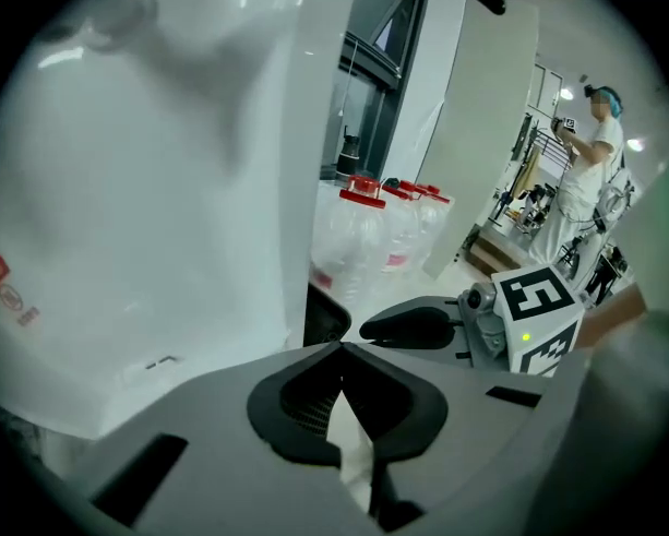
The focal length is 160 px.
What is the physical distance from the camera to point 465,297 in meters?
0.14

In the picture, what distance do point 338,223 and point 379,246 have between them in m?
0.13

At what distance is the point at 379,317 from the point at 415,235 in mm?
533

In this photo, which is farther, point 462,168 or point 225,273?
point 462,168

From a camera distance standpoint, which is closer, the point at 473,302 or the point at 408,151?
the point at 473,302

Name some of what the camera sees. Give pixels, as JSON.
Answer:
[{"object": "person", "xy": [592, 149]}]

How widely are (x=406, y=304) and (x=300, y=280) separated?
0.13m

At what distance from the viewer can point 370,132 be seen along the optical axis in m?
0.90

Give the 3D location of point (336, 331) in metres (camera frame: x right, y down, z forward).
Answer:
(0.006, 0.188, 0.472)

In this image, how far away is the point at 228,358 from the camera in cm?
13.7

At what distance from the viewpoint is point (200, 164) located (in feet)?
0.17

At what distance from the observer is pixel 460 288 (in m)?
0.98

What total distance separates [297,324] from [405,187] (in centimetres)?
61.6

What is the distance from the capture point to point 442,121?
59.1 centimetres

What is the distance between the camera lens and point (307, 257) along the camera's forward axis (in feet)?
0.38

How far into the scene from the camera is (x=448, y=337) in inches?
5.26

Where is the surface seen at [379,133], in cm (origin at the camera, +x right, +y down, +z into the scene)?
(28.8, -87.5, 86.3)
